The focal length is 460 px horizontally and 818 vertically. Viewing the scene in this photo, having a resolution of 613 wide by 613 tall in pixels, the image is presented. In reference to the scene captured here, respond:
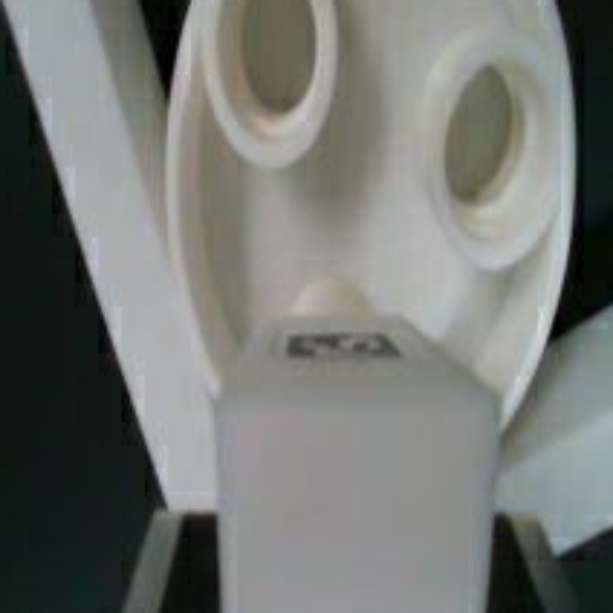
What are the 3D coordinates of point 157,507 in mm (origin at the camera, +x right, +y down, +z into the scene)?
(-54, 41, 168)

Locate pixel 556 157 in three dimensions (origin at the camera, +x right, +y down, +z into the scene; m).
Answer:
(0.060, -0.020, 0.110)

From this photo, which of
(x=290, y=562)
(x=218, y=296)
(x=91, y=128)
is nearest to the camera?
(x=290, y=562)

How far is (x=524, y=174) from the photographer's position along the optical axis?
12.0 cm

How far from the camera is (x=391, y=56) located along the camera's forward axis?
127mm

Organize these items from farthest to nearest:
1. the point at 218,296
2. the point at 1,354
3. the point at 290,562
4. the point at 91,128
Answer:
1. the point at 1,354
2. the point at 218,296
3. the point at 91,128
4. the point at 290,562

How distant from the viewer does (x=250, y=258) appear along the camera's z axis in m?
0.140

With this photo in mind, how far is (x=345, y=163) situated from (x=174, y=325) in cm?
5.5

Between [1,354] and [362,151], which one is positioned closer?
[362,151]

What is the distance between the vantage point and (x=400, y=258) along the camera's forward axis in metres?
0.137

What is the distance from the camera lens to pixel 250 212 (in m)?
0.138

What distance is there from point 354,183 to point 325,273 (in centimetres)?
1.8

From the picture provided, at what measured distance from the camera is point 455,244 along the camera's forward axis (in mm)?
117

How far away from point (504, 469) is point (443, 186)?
0.047 meters

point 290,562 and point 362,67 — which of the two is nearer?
point 290,562

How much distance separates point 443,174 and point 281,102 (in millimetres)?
47

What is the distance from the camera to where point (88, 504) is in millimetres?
170

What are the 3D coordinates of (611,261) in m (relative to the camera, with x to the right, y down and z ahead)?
(0.094, -0.008, 0.141)

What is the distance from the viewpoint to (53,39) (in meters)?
0.110

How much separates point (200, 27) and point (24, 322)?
0.095 meters

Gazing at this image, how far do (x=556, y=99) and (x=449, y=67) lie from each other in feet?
0.082

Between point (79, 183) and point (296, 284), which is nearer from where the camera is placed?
point (79, 183)

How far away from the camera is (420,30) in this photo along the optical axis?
12.5 cm
